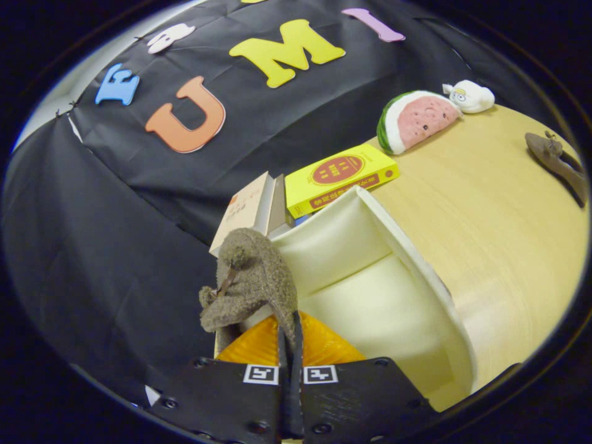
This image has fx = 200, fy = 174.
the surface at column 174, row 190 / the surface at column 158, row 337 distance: 74.6 centimeters
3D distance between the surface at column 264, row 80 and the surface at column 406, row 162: 58.3 centimeters
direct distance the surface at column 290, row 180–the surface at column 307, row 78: 47.5 centimeters
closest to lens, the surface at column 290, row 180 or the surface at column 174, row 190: the surface at column 290, row 180
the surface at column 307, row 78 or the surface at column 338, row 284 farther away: the surface at column 307, row 78
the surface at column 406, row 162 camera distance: 42.7 centimeters
